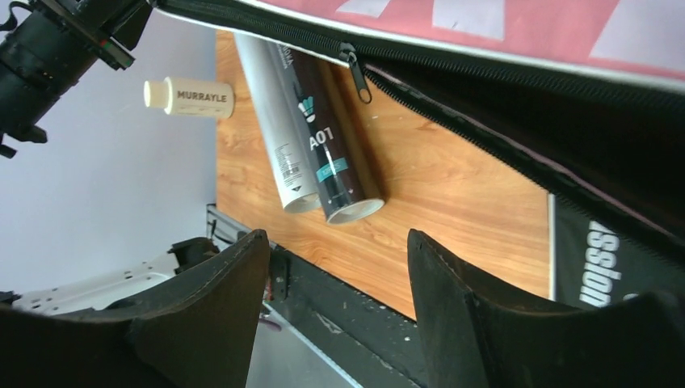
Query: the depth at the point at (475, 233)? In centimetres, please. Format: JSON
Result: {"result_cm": 30.6}
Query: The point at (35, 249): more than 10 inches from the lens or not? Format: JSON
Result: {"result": true}
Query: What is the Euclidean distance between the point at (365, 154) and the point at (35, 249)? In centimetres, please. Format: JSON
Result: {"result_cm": 70.1}
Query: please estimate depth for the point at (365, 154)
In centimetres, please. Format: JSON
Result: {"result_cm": 40.8}
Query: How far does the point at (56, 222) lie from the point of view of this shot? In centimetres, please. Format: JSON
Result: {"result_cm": 68.9}
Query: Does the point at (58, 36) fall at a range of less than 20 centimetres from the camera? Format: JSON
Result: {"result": false}
